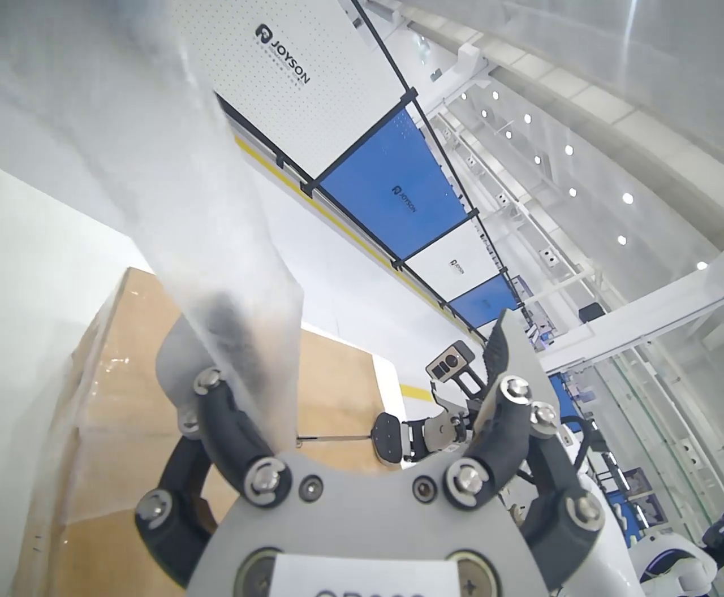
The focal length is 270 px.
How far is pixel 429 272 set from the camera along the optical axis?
372.1 cm

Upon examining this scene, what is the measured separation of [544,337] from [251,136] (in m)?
6.420

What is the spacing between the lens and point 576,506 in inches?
2.37

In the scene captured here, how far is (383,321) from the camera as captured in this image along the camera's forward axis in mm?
2401

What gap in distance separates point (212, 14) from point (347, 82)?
91.5cm

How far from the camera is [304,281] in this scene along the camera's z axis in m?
1.758

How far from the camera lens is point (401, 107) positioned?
2.156 metres

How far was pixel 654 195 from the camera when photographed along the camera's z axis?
4266mm

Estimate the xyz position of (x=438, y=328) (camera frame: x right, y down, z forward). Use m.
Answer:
(0.950, 0.379, 3.608)

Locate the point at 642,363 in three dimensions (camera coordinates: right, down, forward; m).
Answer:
(6.468, 1.496, 5.904)

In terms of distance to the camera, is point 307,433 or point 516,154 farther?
point 516,154

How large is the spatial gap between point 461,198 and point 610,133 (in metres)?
4.011

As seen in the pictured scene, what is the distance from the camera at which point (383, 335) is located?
88.85 inches

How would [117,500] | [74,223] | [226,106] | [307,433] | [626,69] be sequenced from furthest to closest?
1. [626,69]
2. [226,106]
3. [74,223]
4. [307,433]
5. [117,500]

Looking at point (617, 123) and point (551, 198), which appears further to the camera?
point (551, 198)

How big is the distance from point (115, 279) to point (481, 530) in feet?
1.466

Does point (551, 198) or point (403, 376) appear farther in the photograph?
point (551, 198)

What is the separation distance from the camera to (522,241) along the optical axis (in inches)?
243.41

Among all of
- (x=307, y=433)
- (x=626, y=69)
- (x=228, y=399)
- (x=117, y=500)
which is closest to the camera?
(x=228, y=399)

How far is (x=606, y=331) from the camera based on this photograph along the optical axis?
5.128 m

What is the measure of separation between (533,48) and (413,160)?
5.012m

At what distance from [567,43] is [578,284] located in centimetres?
461.3

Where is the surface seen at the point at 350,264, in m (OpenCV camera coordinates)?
(-0.146, -0.321, 2.447)
